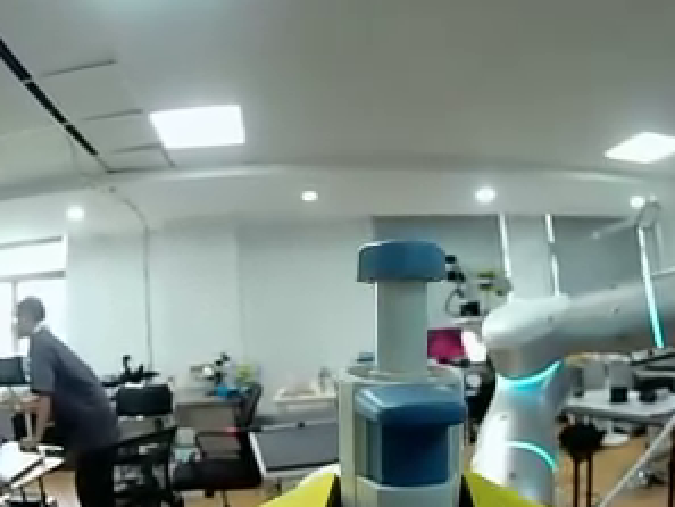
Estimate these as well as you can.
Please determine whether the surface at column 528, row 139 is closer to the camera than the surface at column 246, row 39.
No.
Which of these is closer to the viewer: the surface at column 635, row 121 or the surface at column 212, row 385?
The surface at column 635, row 121.
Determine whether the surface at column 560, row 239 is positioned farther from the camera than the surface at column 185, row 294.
Yes.
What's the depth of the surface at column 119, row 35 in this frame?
1.98 metres.
